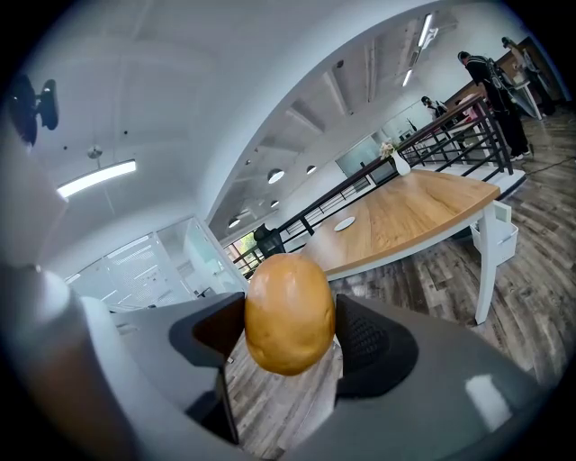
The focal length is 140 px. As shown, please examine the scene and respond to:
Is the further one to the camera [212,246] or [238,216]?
[238,216]

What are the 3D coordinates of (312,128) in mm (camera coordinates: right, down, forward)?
(948, -4041, 4728)

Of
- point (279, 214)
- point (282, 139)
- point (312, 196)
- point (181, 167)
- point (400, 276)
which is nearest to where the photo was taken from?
point (400, 276)

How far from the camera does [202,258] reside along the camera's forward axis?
3369mm

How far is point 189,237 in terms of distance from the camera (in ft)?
10.804

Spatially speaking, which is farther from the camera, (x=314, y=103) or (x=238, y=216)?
(x=238, y=216)

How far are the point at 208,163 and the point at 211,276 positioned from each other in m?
3.153

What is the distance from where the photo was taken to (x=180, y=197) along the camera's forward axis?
268.0 centimetres

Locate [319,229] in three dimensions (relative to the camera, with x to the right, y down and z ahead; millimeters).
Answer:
(283, 9, 1270)

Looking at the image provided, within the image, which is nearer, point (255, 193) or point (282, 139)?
point (282, 139)

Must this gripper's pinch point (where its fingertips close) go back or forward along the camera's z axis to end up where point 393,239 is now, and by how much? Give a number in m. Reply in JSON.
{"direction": "forward", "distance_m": 0.282}

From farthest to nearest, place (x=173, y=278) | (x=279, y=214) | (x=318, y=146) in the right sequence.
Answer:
1. (x=279, y=214)
2. (x=318, y=146)
3. (x=173, y=278)

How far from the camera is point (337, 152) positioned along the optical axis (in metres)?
5.516

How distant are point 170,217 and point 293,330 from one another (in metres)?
3.490

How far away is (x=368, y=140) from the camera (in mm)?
5040

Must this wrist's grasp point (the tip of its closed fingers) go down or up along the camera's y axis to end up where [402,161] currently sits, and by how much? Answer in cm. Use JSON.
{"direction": "up", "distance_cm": 57.6}

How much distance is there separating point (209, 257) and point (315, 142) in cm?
628.7

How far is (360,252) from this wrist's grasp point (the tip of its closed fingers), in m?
0.455

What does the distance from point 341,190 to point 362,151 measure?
5757 mm

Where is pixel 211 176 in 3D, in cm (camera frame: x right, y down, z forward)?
(-149.7, -98.2, 230.0)

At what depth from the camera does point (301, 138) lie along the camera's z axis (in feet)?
16.686

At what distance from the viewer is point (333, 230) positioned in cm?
93.2

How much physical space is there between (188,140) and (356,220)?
3.438m

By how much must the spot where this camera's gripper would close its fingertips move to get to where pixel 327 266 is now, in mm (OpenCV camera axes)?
(165, 109, 437)

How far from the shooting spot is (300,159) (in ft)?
20.857

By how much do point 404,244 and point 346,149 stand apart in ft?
21.225

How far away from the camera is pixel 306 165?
6413 mm
